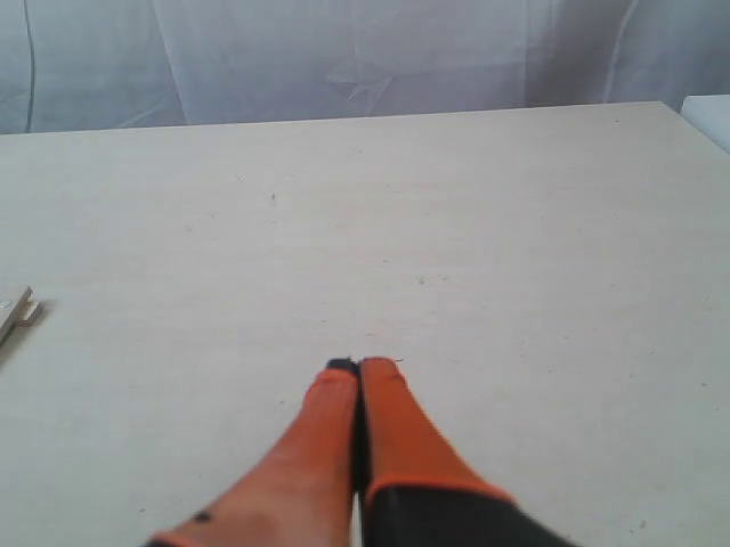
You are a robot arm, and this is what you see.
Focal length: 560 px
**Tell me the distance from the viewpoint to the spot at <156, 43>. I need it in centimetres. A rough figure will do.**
Its depth is about 74 cm.

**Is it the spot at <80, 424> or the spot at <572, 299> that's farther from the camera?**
The spot at <572, 299>, I'd say.

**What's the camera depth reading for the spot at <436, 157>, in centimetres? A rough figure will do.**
It's roughly 57 cm from the lens.

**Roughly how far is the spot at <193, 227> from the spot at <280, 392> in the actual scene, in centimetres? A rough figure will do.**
Approximately 21 cm.

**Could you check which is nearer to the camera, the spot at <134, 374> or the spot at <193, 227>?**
Should be the spot at <134, 374>.

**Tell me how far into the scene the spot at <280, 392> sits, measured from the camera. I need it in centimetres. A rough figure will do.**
It's 34 cm away.

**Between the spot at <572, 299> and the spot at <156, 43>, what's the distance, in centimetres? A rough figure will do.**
Around 62 cm, point to point.

